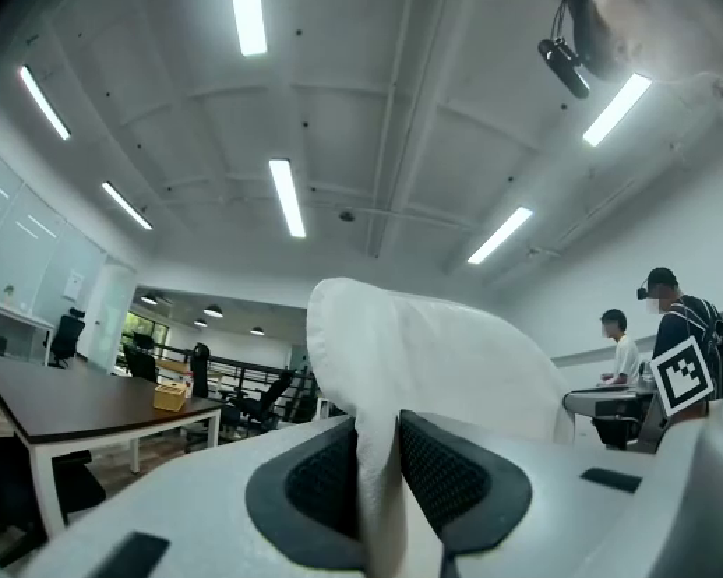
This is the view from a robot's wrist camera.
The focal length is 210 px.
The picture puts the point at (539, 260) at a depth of 298 centimeters.
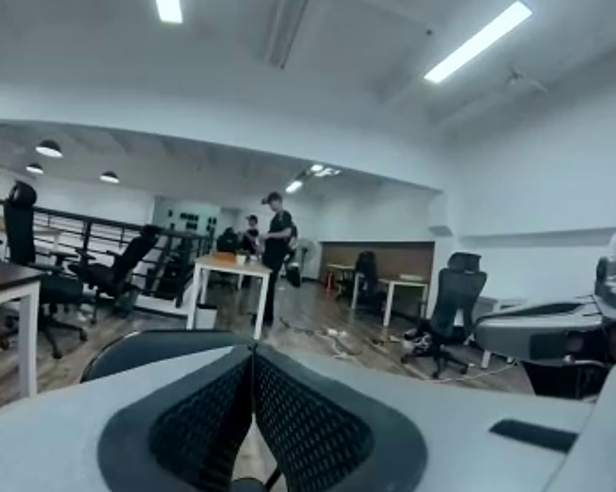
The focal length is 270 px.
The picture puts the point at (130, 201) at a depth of 421 centimeters.
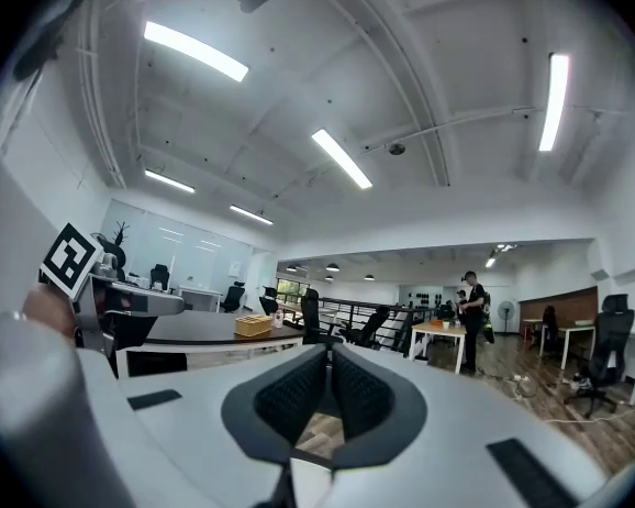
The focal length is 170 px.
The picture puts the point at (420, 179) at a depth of 285 centimeters.
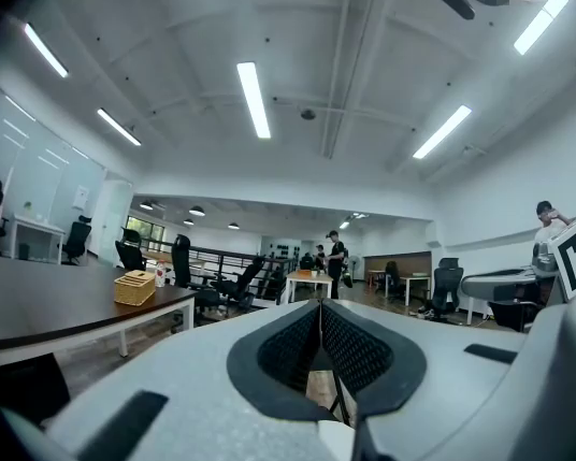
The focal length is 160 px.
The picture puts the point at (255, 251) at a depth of 512 centimeters.
